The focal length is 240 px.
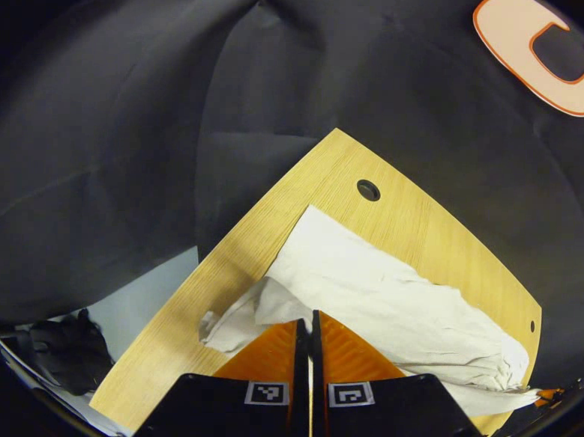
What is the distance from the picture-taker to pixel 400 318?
1.028 feet

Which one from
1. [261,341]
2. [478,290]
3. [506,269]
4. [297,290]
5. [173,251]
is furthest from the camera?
[173,251]

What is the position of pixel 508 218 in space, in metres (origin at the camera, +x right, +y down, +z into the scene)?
(0.509, -0.002, 0.395)

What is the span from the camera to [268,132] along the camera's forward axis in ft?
1.647

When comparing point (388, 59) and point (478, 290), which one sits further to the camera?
point (478, 290)

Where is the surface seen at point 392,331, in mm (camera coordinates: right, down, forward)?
(147, 192, 298)

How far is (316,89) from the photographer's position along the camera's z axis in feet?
1.404

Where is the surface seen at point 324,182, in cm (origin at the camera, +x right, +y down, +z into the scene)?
(5.8, -7.4, 42.0)

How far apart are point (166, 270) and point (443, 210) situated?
3.161 feet

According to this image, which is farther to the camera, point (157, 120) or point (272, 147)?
point (272, 147)

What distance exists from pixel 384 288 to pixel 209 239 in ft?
1.876

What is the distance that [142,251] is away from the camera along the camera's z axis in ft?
2.120

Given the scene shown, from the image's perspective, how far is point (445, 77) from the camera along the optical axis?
28.0 centimetres

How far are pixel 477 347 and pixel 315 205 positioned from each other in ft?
1.579

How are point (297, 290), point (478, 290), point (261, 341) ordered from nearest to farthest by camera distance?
point (261, 341), point (297, 290), point (478, 290)

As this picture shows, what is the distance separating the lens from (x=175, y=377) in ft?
0.605

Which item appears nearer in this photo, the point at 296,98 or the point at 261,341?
the point at 261,341

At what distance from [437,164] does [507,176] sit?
165 mm

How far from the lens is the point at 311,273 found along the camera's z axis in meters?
0.314

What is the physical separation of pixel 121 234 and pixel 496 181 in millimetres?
886

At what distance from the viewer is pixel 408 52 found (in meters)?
0.282

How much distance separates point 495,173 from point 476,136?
104 mm

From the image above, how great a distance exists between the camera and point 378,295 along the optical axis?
32.4 cm
